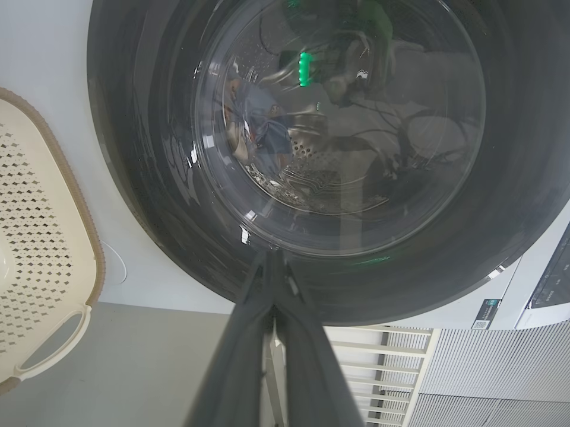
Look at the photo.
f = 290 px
Estimate the camera's range to the surface at column 115, row 370.
=> I'd say 60.8 cm.
Give the range difference of the surface at column 63, row 372 relative to the surface at column 553, row 58.
=> Around 26.4 cm deeper.
What is the depth value of the surface at column 132, row 231?
=> That's 41.7 cm.
please estimate depth for the surface at column 63, row 139
=> 35.0 cm.
Let me know whether the surface at column 195, row 39 is farther from the camera than 12 cm. True or false?
=> True.
What's the range from the camera to the surface at column 22, row 351?
=> That's 31.9 cm.
